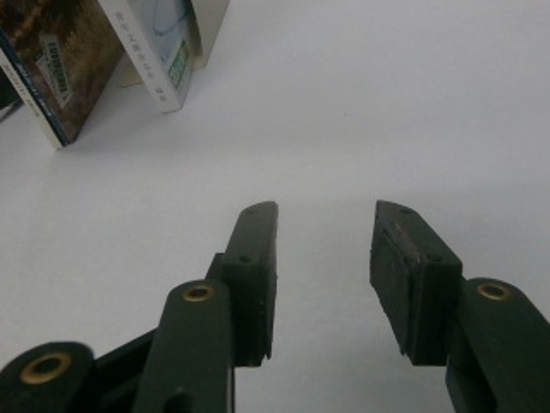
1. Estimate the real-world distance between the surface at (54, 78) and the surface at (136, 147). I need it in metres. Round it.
Roughly 0.08m in a straight line.
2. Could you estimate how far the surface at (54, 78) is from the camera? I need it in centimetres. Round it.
Roughly 26cm from the viewpoint.
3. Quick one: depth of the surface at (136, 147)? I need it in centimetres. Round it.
26cm.
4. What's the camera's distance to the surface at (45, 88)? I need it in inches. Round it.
I'd estimate 10in.
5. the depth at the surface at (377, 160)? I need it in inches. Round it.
The depth is 7in.
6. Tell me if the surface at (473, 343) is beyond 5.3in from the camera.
Nope
